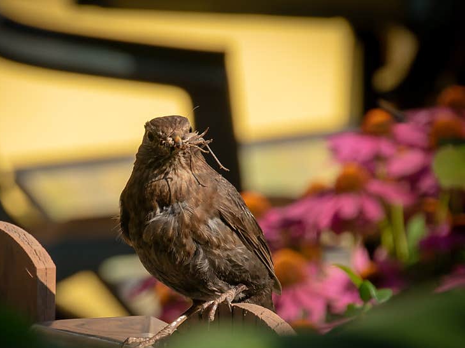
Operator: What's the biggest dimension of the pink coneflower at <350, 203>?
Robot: 9.5 cm
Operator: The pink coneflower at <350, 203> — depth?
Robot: 89.3 cm
